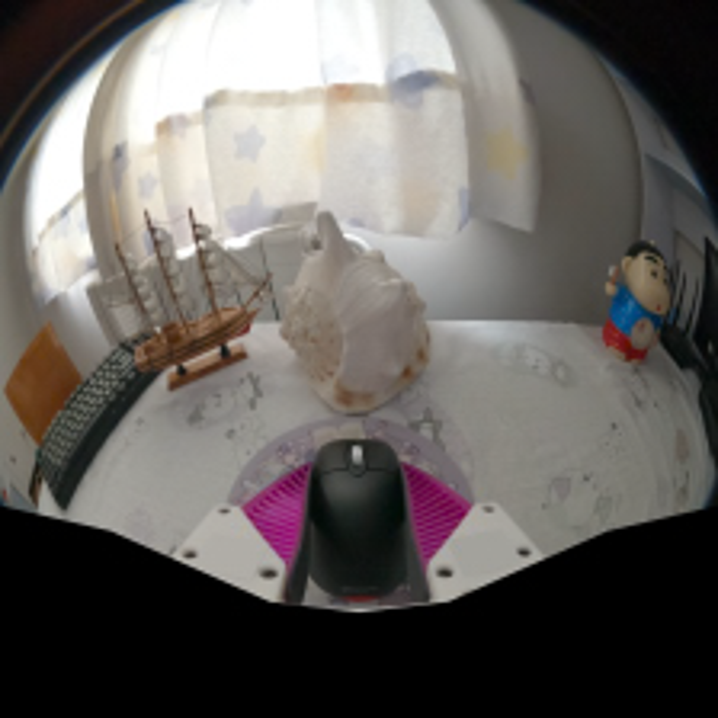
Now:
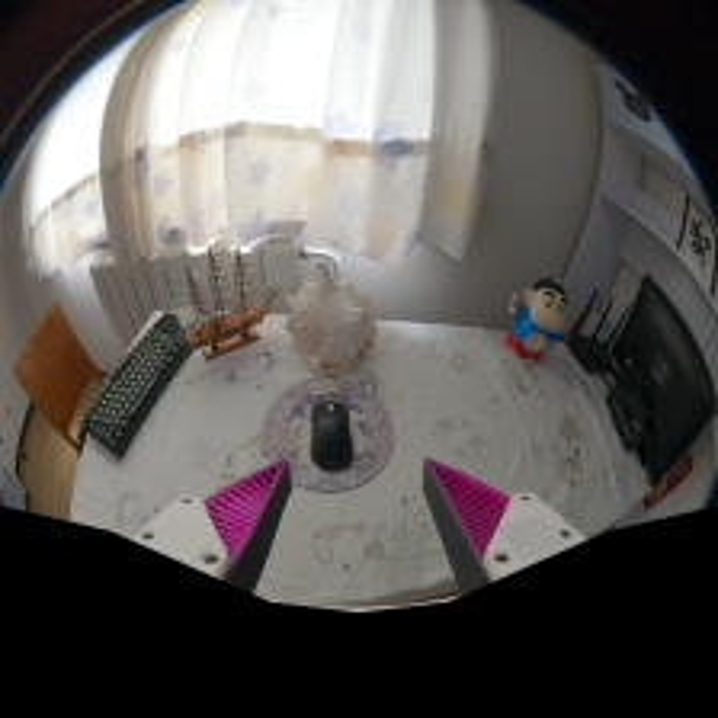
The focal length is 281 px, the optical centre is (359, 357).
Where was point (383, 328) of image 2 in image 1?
[441, 330]
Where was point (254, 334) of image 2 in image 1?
[240, 350]
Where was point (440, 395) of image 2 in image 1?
[547, 433]
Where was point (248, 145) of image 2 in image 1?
[231, 114]
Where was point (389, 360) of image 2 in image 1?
[457, 380]
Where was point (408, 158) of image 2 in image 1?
[437, 90]
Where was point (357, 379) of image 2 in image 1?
[404, 419]
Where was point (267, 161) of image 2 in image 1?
[259, 132]
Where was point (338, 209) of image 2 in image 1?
[355, 171]
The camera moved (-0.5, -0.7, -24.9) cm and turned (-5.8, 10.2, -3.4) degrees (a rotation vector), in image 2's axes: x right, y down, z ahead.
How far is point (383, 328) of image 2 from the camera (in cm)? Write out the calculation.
Same point in image 1: (441, 330)
Lens distortion: small
Corrected for the turn = (441, 330) rotated by (5.8, -10.2, 3.4) degrees = (392, 306)
Shift in y = 306 - 328 = -22 px
Pixels from centre = 306 - 357 = -51 px
Depth = (focal length * move down - pixels from centre * move ahead) / shift = (281 * (-0.7) - (-51) * (-24.9)) / (-22) = (-196.7 - 1269.9) / (-22) = -1466.6 / (-22) = 66.7 cm
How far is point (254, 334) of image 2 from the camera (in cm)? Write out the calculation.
Same point in image 1: (240, 350)
Lens distortion: too large to triangulate
Depth by eye ~ 59.3 cm
